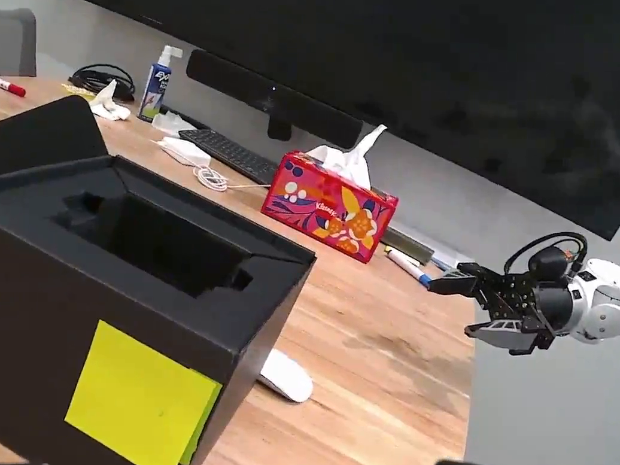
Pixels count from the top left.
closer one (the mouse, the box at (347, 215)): The mouse.
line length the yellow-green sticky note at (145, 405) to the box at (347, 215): 0.810 metres.
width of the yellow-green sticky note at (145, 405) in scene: 0.080 metres.
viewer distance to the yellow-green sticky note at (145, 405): 0.337 metres.
